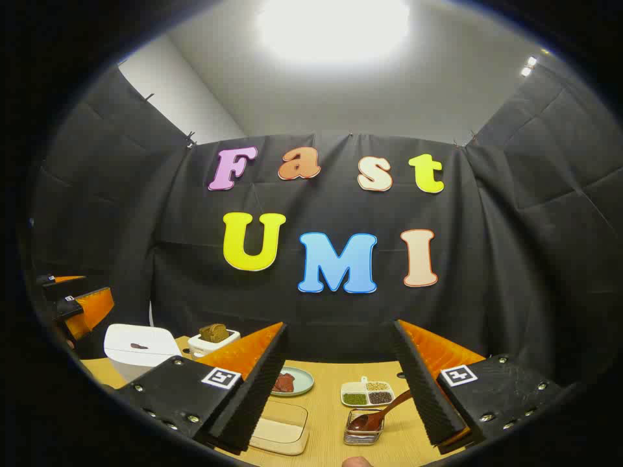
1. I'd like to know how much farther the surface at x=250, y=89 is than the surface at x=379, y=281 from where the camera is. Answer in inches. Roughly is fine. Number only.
34
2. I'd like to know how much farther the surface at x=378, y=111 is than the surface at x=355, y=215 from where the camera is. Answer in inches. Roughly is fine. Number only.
31
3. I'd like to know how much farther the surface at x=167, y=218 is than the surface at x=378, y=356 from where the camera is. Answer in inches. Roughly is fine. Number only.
10
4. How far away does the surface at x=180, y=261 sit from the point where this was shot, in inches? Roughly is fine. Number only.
38
